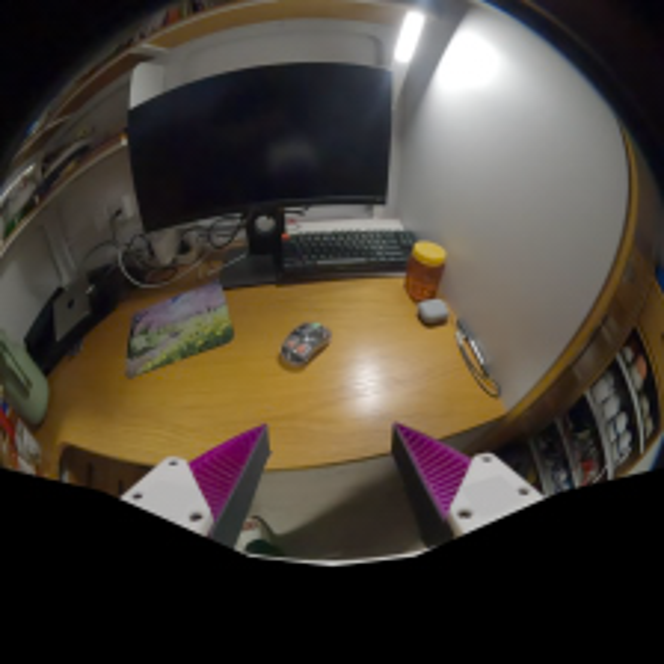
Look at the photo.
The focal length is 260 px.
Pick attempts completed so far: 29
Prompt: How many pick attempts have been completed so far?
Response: 29 pick attempts have been completed so far.

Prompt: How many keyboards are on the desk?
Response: One

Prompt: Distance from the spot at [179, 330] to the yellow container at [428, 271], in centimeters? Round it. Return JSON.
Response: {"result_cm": 55}

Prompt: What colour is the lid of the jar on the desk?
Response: Yellow

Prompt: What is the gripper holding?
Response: Nothing, it is empty

